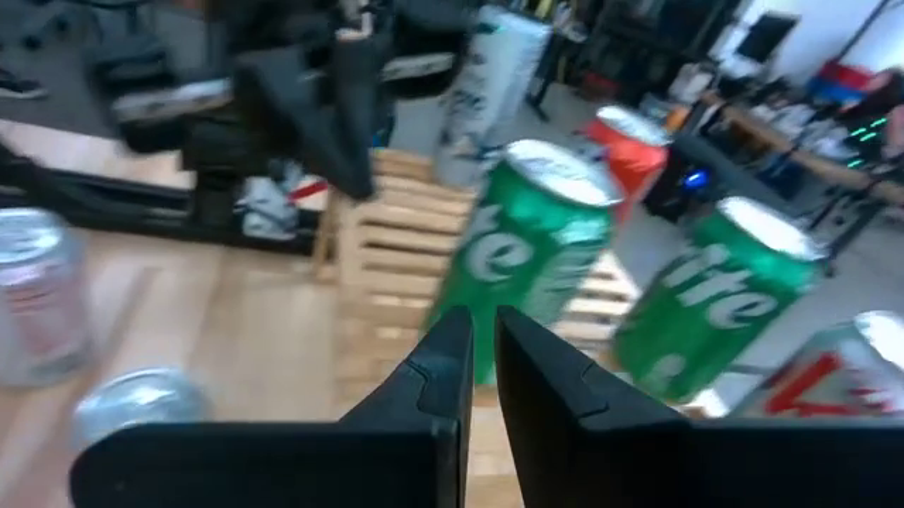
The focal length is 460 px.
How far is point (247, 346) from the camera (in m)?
0.421
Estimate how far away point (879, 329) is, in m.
0.182
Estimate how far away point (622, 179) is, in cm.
31.8
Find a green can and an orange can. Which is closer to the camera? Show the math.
Green can: at (538, 232), depth: about 19.2 cm
Orange can: at (632, 140), depth: about 31.0 cm
Comparison: 19.2 < 31.0
Closer to the camera: green can
